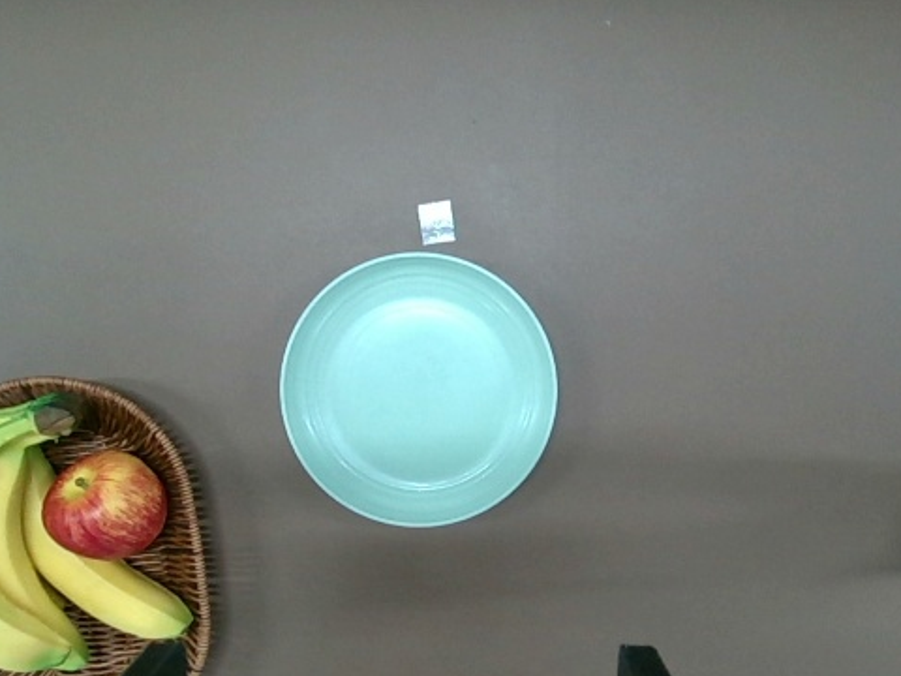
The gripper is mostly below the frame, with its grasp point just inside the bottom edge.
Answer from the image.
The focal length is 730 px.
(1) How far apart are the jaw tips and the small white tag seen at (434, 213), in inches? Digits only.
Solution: 16.4
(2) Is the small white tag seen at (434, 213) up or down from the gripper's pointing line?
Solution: up
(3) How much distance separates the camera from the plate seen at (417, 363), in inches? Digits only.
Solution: 21.2
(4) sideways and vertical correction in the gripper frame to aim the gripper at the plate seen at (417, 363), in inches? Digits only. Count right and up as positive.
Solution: -0.6, 1.8
